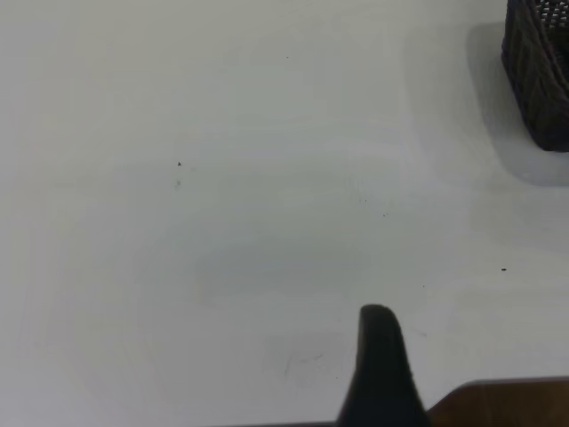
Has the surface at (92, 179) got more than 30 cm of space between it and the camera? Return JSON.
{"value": true}

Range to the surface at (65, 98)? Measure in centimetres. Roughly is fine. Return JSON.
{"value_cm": 53}

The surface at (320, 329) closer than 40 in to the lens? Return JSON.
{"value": true}

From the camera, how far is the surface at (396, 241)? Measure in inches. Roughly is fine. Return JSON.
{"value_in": 18}

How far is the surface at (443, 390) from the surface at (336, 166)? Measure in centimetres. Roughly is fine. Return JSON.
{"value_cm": 21}

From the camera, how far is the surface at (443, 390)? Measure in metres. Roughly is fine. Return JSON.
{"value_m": 0.41}

